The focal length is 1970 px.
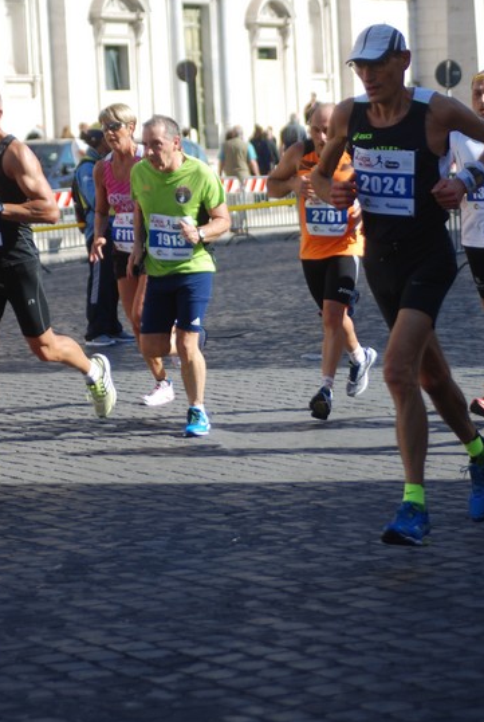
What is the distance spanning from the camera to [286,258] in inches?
1042

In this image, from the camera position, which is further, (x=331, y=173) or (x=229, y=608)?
(x=331, y=173)

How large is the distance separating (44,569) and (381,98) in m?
2.10

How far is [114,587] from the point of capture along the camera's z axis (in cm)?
650

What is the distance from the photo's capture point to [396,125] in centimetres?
728

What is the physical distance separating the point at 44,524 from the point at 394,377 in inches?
63.0

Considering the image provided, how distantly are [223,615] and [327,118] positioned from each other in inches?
202

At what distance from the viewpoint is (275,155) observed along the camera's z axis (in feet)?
145

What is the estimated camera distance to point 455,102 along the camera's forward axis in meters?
7.25

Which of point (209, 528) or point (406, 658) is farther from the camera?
point (209, 528)

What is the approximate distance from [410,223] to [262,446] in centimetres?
266

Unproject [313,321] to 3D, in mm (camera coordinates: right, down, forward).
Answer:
(593, -330, 16452)

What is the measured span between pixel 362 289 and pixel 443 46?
47.4m

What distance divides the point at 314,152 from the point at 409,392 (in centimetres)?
406

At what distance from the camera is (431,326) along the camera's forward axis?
282 inches

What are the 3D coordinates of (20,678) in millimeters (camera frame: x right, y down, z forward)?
(-601, 861, 5354)

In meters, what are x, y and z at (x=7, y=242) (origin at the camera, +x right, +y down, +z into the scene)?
(-1.15, -0.58, 9.62)

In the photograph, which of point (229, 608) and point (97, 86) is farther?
point (97, 86)

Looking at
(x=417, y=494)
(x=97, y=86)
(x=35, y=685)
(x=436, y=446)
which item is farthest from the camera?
(x=97, y=86)

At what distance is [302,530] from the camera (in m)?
7.40

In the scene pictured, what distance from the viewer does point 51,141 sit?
33.6 metres

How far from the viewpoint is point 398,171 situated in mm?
7256

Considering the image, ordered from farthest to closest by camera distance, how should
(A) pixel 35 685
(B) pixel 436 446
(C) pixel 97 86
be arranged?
(C) pixel 97 86, (B) pixel 436 446, (A) pixel 35 685
